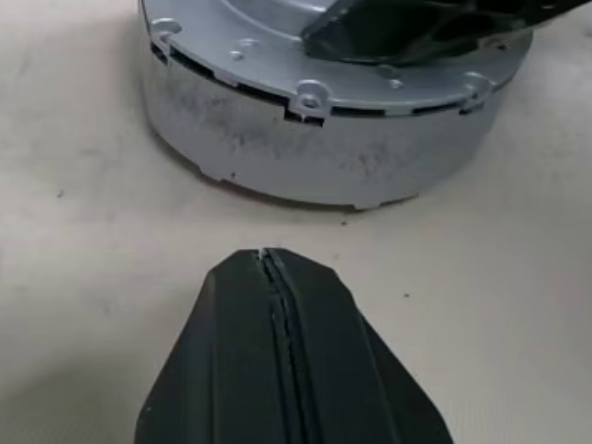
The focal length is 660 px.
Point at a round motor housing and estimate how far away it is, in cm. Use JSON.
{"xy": [281, 122], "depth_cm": 12.5}
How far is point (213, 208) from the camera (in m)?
0.142
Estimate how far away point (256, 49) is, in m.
0.128
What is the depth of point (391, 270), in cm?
13.5
